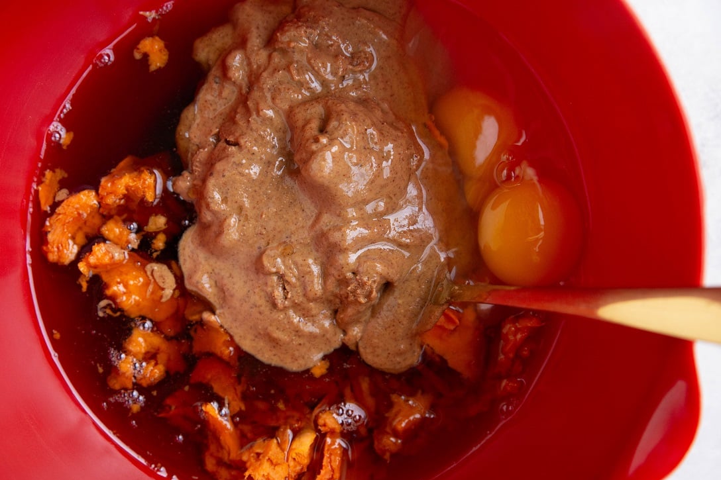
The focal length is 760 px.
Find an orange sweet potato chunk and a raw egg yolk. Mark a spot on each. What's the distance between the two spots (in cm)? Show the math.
Orange sweet potato chunk: pixel (132, 281), depth ≈ 25.9 cm
Raw egg yolk: pixel (474, 138), depth ≈ 26.5 cm
Offset across the image ≈ 12.7 cm
Depth offset = 26.5 - 25.9 = 0.6 cm
Distance = sqrt(offset across the image^2 + depth offset^2) = sqrt(12.7^2 + 0.6^2) = 12.7 cm
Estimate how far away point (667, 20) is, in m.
0.273
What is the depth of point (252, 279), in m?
0.254
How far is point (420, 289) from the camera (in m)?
0.257
